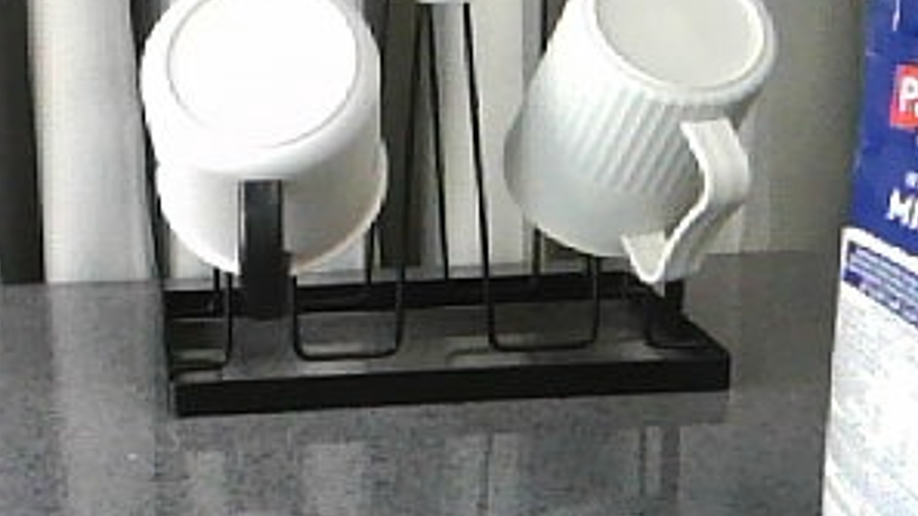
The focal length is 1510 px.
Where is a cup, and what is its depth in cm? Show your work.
Pixel: (622, 156)
Edges: (543, 62), (744, 151)
Apparent size = sqrt((744 - 543)^2 + (151 - 62)^2) = 220 px
Real size ≈ 8.2 cm
Distance from the camera = focal length * real size / apparent size = 1510 * 8.2 / 220 = 56.3 cm
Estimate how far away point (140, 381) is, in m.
0.62
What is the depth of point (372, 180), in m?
0.58
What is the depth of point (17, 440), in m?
0.56
